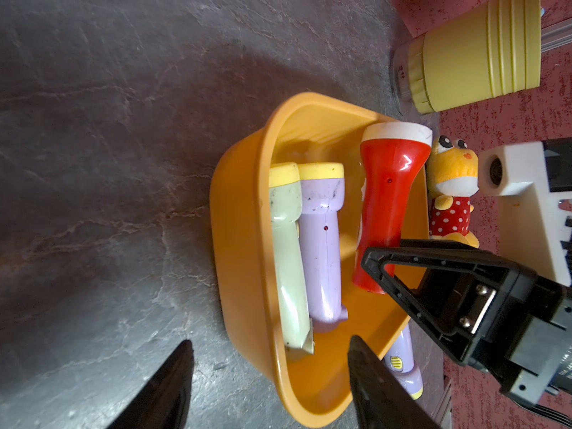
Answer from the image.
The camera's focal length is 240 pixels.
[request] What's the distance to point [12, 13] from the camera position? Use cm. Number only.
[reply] 8.8
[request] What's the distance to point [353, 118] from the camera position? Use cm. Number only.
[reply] 15.8
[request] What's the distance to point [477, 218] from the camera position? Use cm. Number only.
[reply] 61.5
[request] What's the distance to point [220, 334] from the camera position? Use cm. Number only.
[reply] 15.6
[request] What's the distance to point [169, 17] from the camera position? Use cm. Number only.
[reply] 13.4
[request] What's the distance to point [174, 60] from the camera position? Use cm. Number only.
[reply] 13.6
